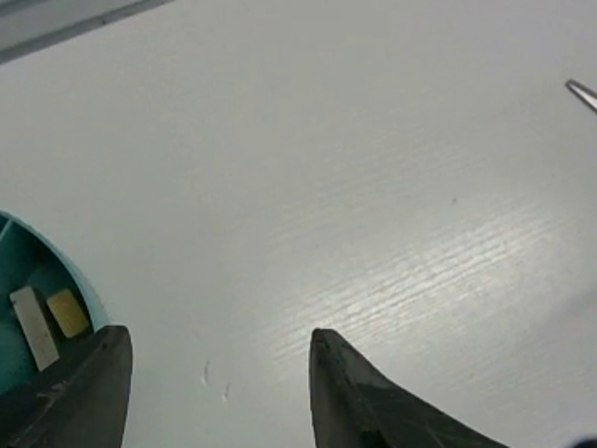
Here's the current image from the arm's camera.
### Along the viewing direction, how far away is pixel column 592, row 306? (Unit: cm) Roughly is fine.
41 centimetres.

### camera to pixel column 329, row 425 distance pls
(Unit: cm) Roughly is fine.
11 centimetres.

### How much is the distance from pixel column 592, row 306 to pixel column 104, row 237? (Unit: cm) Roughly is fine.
30 centimetres.

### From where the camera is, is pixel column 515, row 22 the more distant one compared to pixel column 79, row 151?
Yes.

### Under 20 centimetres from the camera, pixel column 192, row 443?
No.

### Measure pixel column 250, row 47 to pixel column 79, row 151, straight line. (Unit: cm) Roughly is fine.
12 centimetres.

